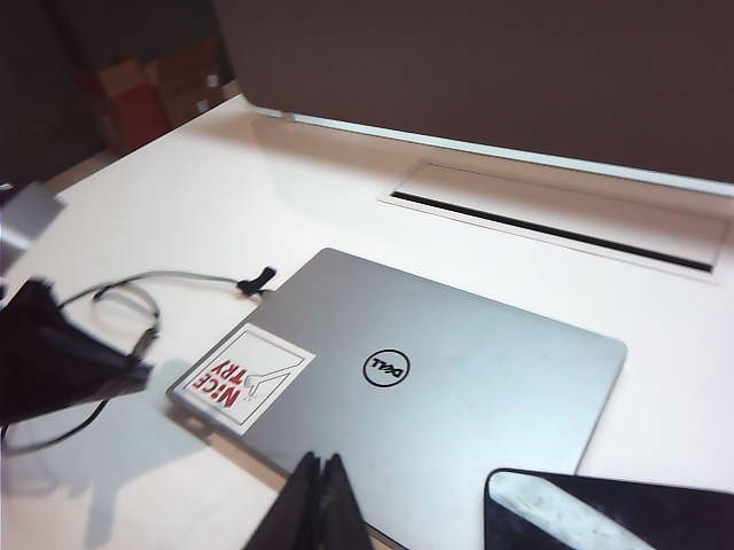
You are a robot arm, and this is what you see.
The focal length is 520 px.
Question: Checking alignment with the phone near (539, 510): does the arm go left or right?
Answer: For the phone near (539, 510), it's right.

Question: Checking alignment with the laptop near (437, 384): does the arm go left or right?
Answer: For the laptop near (437, 384), it's right.

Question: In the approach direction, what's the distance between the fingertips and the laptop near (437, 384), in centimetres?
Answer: 25.0 cm.

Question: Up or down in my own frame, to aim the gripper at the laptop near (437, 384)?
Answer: You'd move down.

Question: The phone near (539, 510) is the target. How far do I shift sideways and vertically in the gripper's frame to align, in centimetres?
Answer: Go 10.9 cm right and 21.4 cm down.

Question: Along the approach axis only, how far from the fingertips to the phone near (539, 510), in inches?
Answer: Close to 5.5 in.

